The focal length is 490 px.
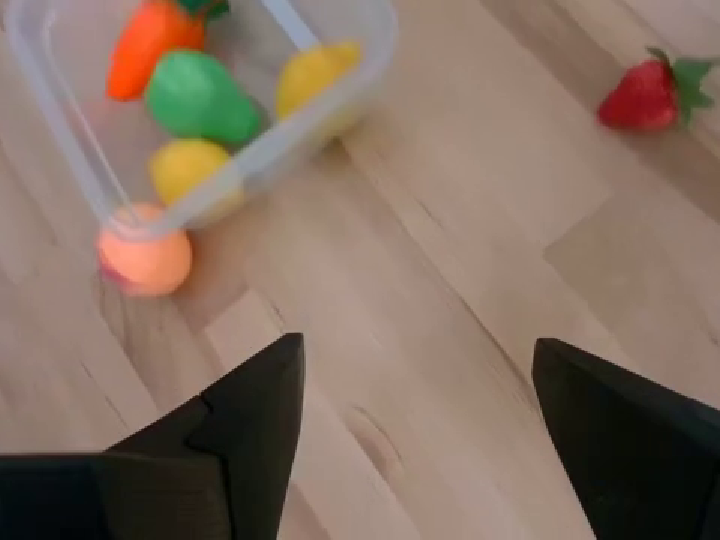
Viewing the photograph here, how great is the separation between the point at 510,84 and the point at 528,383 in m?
0.160

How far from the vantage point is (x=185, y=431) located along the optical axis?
0.064 meters

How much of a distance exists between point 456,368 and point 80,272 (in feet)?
0.812

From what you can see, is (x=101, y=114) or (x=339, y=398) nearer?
(x=339, y=398)

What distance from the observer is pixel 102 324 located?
31.1cm

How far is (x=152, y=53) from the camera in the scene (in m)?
0.280

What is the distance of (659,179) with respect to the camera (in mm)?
241

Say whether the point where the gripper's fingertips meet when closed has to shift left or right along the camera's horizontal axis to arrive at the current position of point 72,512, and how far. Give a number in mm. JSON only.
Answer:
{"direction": "left", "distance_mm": 34}

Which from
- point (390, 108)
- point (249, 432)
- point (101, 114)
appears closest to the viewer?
point (249, 432)

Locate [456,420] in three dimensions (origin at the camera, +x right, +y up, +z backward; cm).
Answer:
(5.1, -7.9, -25.2)

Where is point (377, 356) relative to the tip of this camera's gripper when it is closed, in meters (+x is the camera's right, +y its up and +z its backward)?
(-0.003, -0.028, -0.157)

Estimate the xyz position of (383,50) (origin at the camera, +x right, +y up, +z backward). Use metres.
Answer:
(0.010, 0.095, -0.210)

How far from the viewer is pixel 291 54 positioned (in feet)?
0.977

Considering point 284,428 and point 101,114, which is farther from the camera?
point 101,114

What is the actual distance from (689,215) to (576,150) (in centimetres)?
6.3

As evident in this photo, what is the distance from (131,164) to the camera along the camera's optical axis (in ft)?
1.046

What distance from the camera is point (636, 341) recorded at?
23.5 centimetres

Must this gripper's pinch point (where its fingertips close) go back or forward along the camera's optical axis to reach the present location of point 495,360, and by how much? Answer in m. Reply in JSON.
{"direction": "forward", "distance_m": 0.141}

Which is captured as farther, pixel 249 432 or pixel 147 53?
pixel 147 53

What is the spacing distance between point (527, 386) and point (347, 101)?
0.164m

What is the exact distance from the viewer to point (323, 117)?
21.6 cm

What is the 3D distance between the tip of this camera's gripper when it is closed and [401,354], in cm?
15.6

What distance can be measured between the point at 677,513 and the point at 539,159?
217 mm

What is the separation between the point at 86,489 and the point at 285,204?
0.259 metres

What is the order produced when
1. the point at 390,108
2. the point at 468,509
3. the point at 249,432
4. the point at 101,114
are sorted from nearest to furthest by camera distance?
1. the point at 249,432
2. the point at 468,509
3. the point at 390,108
4. the point at 101,114

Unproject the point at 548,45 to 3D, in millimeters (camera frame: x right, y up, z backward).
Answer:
(102, 121, -261)

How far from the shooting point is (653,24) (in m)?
0.249
